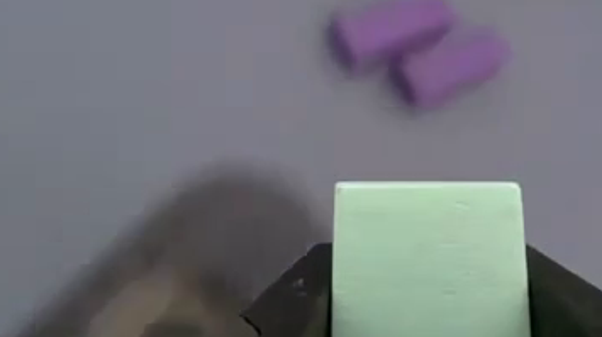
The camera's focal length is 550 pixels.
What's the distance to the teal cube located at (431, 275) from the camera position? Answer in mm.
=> Roughly 84 mm from the viewpoint.
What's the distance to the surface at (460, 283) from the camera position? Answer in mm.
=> Roughly 83 mm from the viewpoint.
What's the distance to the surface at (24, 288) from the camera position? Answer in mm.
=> Roughly 197 mm from the viewpoint.
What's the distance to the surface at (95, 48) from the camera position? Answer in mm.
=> Roughly 229 mm from the viewpoint.
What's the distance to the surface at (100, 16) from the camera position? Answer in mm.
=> Roughly 233 mm from the viewpoint.
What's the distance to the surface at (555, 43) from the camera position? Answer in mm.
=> Roughly 338 mm from the viewpoint.
